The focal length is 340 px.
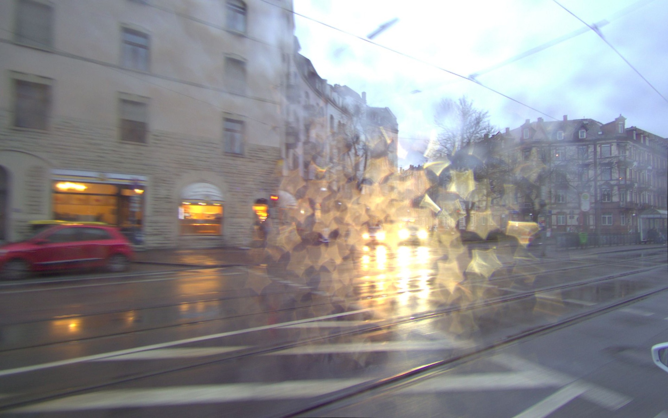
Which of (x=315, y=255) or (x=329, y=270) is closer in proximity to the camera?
(x=329, y=270)

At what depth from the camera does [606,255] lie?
15.5 metres

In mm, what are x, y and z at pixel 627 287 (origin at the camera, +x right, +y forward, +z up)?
(6664, 7849, -1676)

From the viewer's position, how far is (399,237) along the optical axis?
28.2 metres

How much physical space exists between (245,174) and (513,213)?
1474cm

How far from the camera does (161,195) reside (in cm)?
1752

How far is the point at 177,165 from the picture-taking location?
18.0 m

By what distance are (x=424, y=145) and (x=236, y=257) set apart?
21.8 m

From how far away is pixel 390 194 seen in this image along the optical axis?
53083 mm

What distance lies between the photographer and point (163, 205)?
17539 millimetres

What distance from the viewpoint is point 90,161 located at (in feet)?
52.0

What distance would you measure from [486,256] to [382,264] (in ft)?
26.6

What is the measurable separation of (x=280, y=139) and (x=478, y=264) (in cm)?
1497

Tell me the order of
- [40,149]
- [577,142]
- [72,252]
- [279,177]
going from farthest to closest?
[577,142], [279,177], [40,149], [72,252]

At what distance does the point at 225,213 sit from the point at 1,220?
9.21 m

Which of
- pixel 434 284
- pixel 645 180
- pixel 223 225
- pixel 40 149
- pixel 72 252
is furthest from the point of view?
pixel 645 180

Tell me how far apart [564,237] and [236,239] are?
17.0 m

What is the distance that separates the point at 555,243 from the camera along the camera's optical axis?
16.5 meters

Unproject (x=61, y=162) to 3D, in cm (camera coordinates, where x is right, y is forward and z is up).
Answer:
(-1220, 1519, 207)

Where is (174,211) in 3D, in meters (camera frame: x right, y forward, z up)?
(-8.47, 17.86, 0.02)

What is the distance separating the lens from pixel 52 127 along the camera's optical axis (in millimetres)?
15074

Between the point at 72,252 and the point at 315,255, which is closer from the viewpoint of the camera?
the point at 72,252
